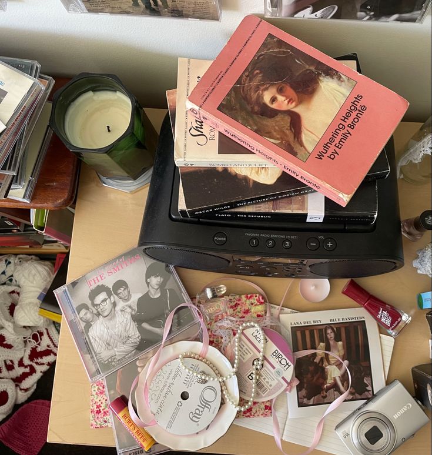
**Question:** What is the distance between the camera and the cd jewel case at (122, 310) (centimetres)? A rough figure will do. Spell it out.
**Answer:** sixty-seven centimetres

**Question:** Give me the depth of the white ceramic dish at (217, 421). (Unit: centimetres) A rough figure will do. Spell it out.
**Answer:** sixty-three centimetres

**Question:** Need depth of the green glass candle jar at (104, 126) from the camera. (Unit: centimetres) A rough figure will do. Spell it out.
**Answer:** sixty centimetres

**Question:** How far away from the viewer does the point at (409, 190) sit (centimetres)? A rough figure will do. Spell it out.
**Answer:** sixty-nine centimetres

